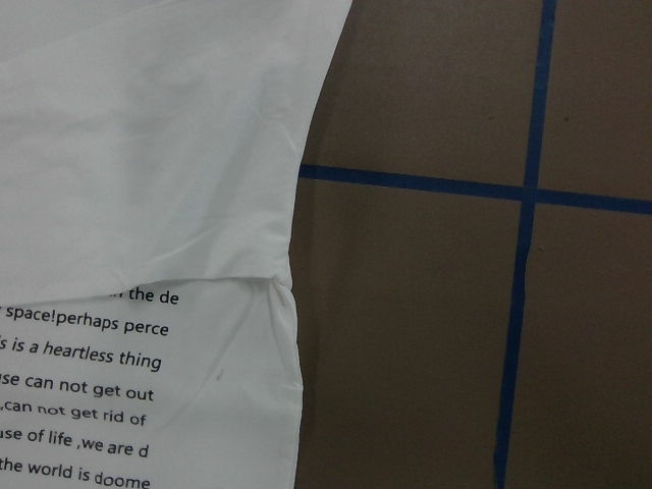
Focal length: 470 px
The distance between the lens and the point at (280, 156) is 32.9 cm.
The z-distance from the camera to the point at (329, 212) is 33.6 cm.
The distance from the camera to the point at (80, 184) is 33.0 cm.
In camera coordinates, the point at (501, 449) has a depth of 33.4 cm.
